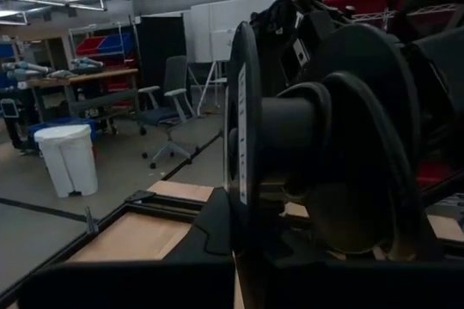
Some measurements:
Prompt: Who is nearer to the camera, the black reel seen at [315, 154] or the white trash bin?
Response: The black reel

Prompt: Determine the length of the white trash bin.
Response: 0.60 m

